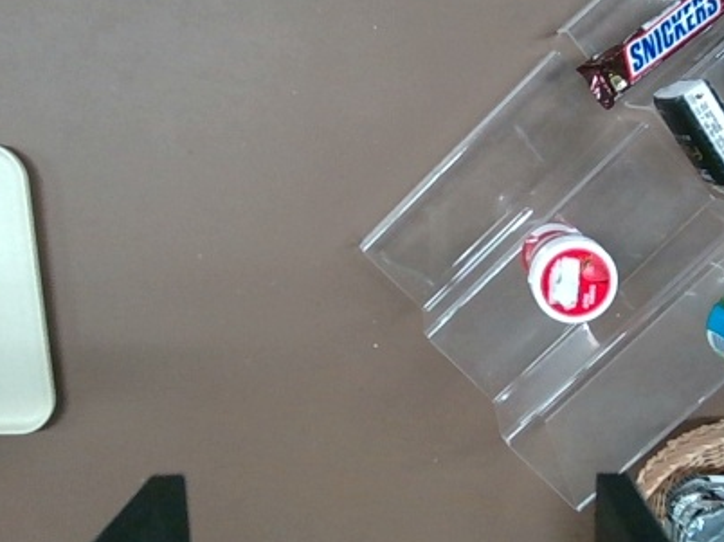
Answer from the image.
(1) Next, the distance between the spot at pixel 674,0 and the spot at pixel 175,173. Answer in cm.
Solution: around 42.1 cm
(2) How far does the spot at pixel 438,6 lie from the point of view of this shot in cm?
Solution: around 55.5 cm
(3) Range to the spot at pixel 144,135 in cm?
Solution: around 60.6 cm
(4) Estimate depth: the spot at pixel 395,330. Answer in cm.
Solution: around 61.9 cm
